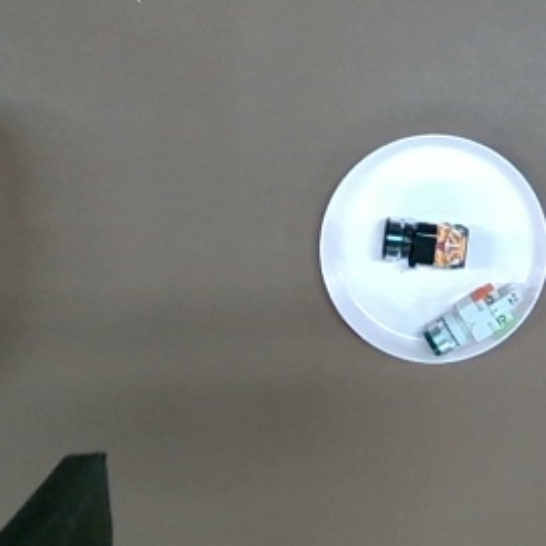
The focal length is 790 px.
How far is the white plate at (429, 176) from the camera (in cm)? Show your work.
True size ≈ 18.3 cm
Edges: (434, 136), (434, 362)
Apparent size = 362 - 136 = 226 px
Depth = focal length × true size / apparent size = 790 × 18.3 / 226 = 64.0 cm
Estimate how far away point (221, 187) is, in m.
0.649
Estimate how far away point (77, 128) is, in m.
0.651
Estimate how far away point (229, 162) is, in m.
0.649
